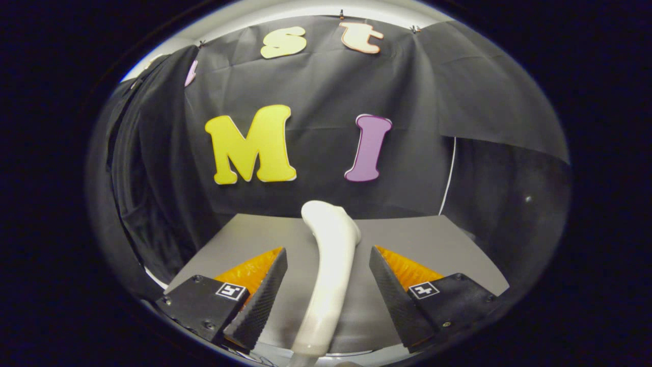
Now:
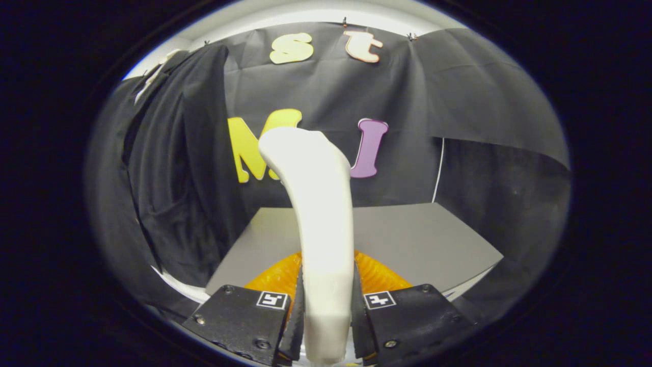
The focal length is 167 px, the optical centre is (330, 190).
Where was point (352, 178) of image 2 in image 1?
[350, 182]
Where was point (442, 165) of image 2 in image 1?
[454, 168]
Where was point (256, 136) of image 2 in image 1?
[244, 135]
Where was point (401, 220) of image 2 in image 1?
[396, 239]
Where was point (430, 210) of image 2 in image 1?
[434, 223]
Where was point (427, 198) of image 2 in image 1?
[435, 206]
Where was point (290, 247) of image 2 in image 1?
hidden
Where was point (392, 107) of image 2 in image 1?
[396, 102]
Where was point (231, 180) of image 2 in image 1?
[189, 184]
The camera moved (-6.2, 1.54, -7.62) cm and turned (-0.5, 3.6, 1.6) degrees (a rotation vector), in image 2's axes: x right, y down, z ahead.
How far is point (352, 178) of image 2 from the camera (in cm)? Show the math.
In image 1: (350, 182)
Lens distortion: small
Without the rotation = (350, 182) rotated by (0.5, -3.6, -1.6) degrees = (339, 180)
Parallax in x = 339 - 352 = -13 px
Pixels from centre = 339 - 330 = 9 px
Depth = (focal length * move right - pixels from centre * move ahead) / parallax = (167 * (-6.2) - 9 * (-7.62)) / (-13) = (-1035.4 - (-68.58)) / (-13) = -966.82 / (-13) = 74.4 cm
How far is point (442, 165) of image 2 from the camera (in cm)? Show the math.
In image 1: (454, 168)
Lens distortion: too large to triangulate
Depth by eye: about 65.6 cm
